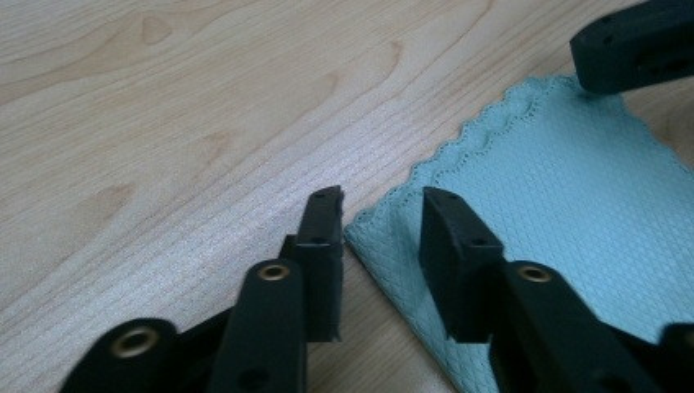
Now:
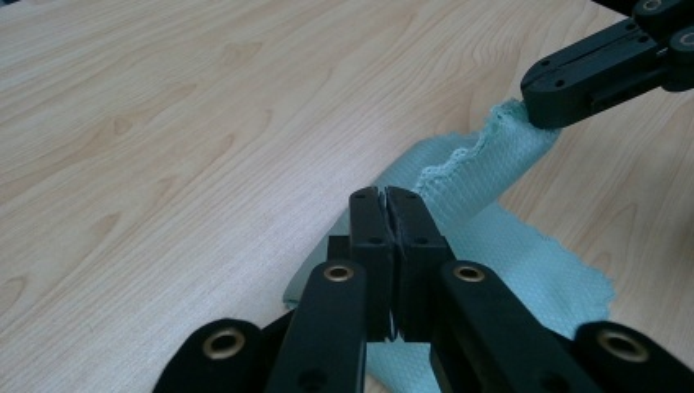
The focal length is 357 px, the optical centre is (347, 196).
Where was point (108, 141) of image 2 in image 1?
[130, 53]
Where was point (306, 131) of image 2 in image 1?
[457, 90]
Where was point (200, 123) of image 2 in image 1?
[283, 47]
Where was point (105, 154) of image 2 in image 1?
[122, 74]
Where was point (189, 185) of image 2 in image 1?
[257, 154]
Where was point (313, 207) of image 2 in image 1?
hidden
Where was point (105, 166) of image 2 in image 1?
[119, 95]
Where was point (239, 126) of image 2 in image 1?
[347, 63]
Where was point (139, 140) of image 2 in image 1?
[181, 58]
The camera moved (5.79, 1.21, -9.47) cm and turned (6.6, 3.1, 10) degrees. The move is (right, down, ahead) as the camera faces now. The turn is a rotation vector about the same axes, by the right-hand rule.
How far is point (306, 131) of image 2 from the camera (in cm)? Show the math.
Same point in image 1: (457, 90)
Lens distortion: small
With the camera's turn undone = (457, 90) rotated by (-6.6, -3.1, -10) degrees = (418, 119)
Parallax in x = 418 - 306 = 112 px
Pixels from centre = 418 - 347 = 71 px
Depth = (focal length × move right - pixels from centre × move ahead) / parallax = (357 × 5.79 - 71 × (-9.47)) / 112 = (2067.03 - (-672.37)) / 112 = 2739.4 / 112 = 24.5 cm
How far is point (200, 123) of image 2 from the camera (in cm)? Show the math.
Same point in image 1: (283, 47)
Lens distortion: small
With the camera's turn undone = (283, 47) rotated by (-6.6, -3.1, -10) degrees = (245, 106)
Parallax in x = 245 - 200 = 45 px
Pixels from centre = 245 - 347 = -102 px
Depth = (focal length × move right - pixels from centre × move ahead) / parallax = (357 × 5.79 - (-102) × (-9.47)) / 45 = (2067.03 - 965.94) / 45 = 1101.09 / 45 = 24.5 cm
